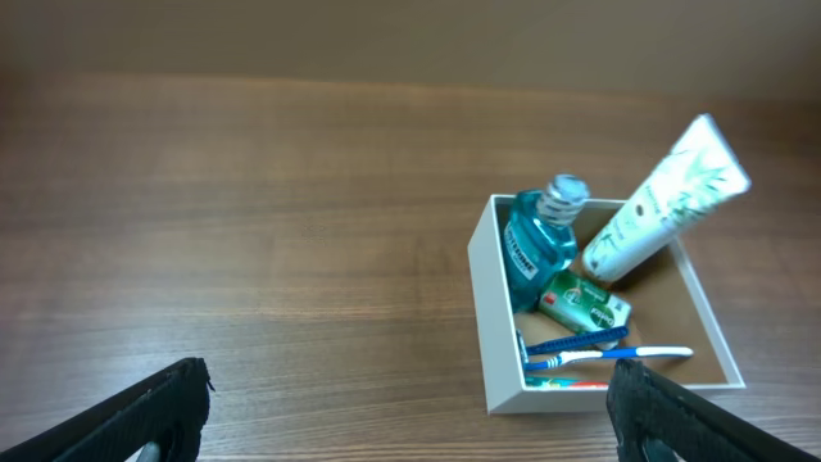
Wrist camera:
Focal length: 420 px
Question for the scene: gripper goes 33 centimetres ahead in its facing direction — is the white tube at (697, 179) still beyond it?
nope
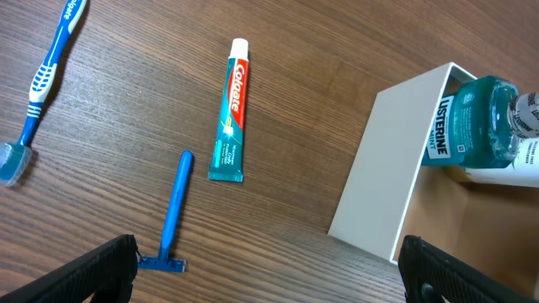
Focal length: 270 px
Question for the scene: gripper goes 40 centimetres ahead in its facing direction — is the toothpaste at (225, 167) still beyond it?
nope
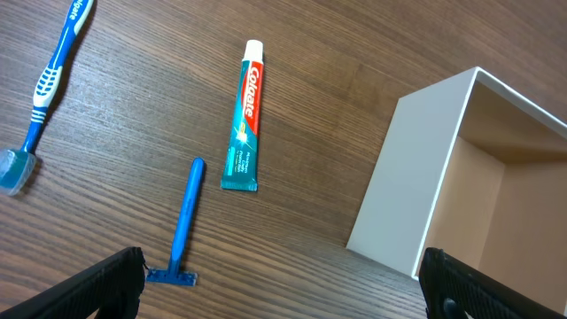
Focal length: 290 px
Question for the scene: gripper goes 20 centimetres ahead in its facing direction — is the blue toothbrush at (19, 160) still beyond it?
nope
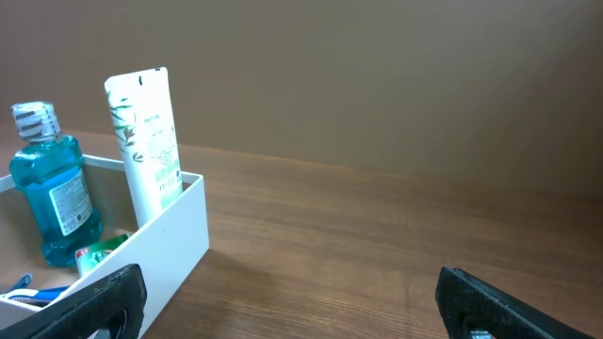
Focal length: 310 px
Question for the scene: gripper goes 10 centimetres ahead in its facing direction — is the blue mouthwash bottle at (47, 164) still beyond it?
yep
